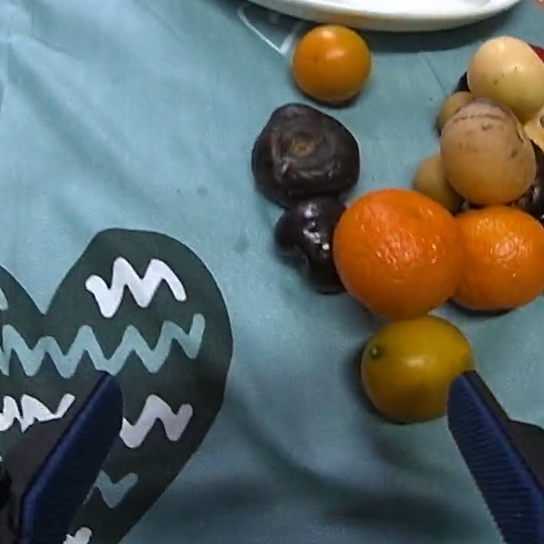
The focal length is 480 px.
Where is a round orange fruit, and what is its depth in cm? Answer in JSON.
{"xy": [397, 249], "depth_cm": 14.1}
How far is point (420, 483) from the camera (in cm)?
15.3
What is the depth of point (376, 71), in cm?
23.9
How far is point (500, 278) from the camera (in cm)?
15.6
